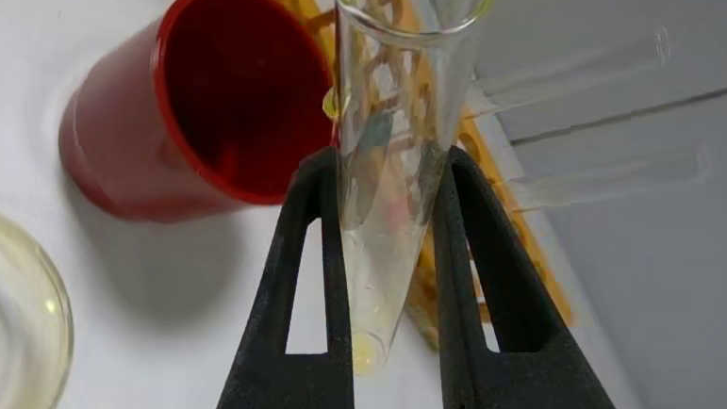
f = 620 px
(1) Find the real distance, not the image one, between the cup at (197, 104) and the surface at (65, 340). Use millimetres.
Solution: 116 mm
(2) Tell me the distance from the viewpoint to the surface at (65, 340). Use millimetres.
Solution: 236 mm
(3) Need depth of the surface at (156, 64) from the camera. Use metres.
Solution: 0.186 m
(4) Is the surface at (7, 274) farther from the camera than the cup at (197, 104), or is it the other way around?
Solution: the cup at (197, 104)
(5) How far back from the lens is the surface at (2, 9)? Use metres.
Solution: 0.238 m
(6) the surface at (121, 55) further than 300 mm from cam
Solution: no
